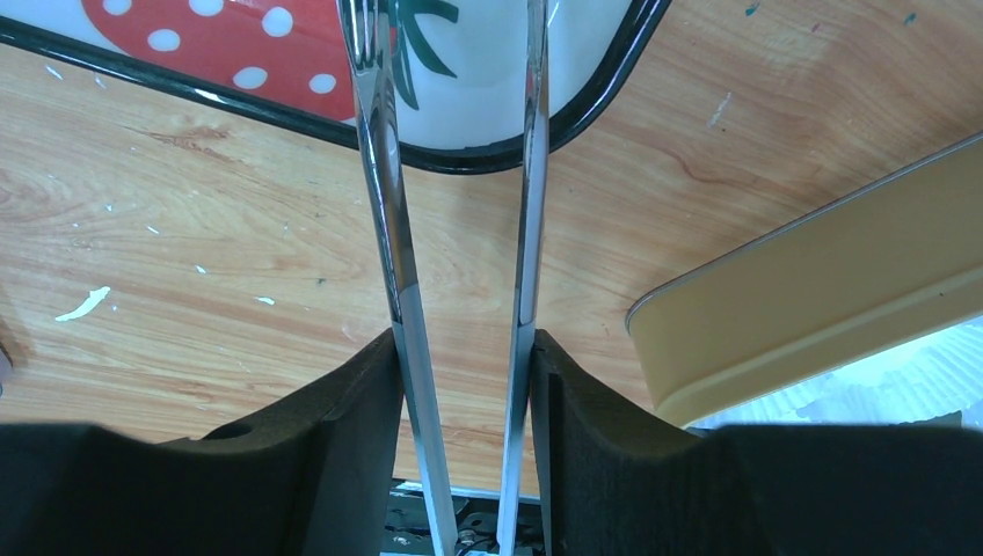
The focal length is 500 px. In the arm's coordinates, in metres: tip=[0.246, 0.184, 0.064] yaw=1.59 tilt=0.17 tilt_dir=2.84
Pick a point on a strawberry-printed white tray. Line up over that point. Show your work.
Strawberry-printed white tray: pixel (261, 46)
Going straight down, the gripper lands at: (464, 245)
Offset right in the picture ≈ -0.050 m
Offset up in the picture ≈ 0.074 m
Picture right, in the arm's axes = (cos(yaw), sin(yaw)) = (cos(1.59), sin(1.59)) = (-0.019, 1.000)
Picture up, in the arm's axes = (-sin(yaw), cos(yaw)) = (-1.000, -0.019)
Move = offset right × picture right + offset up × picture up = -0.050 × (-0.019, 1.000) + 0.074 × (-1.000, -0.019) = (-0.073, -0.051) m
New position = tip + move = (0.246, 0.184) + (-0.073, -0.051) = (0.173, 0.133) m
Distance to move = √((-0.073)² + (-0.051)²) = 0.089 m
Lined up to begin with (within 0.02 m)? 0.089 ≥ 0.02, so no
